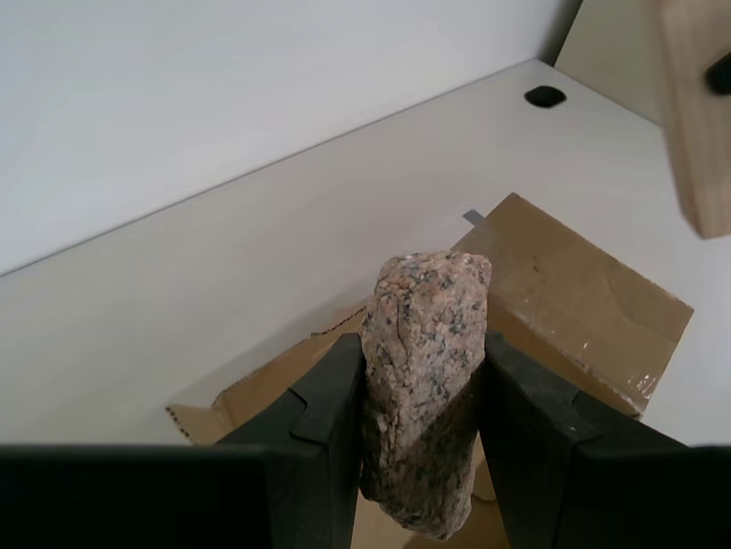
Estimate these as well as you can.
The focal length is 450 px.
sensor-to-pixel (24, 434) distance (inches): 14
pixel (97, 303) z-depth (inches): 17
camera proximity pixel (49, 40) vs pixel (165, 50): pixel (49, 40)
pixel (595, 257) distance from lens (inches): 13
